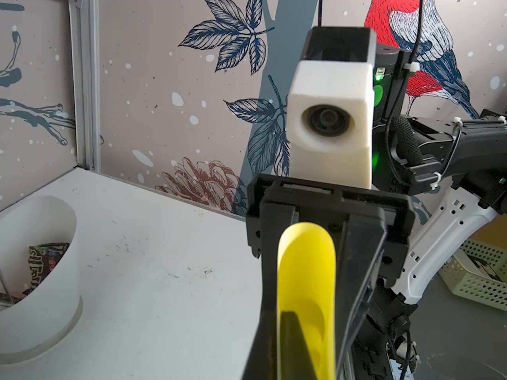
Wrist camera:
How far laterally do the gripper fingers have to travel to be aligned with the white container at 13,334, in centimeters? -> Roughly 32.7 centimeters to the left for the white container at 13,334.
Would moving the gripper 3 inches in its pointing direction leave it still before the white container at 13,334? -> yes
